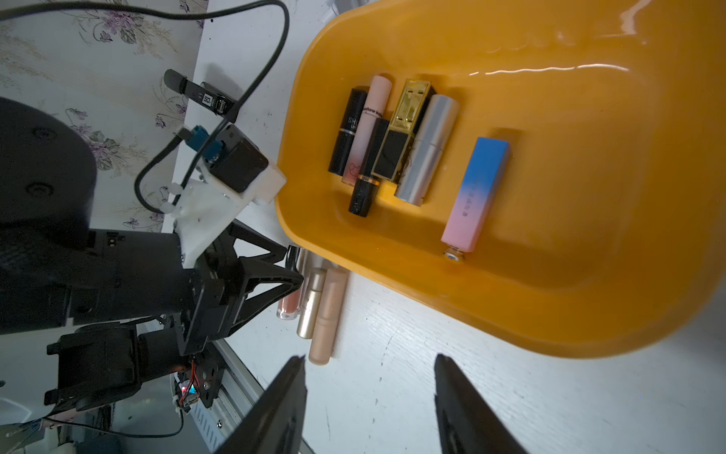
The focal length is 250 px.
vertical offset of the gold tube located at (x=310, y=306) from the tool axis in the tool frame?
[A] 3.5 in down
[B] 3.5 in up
A
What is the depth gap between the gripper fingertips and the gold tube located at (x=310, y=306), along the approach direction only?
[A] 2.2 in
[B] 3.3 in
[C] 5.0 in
C
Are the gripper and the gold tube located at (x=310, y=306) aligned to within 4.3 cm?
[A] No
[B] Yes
A
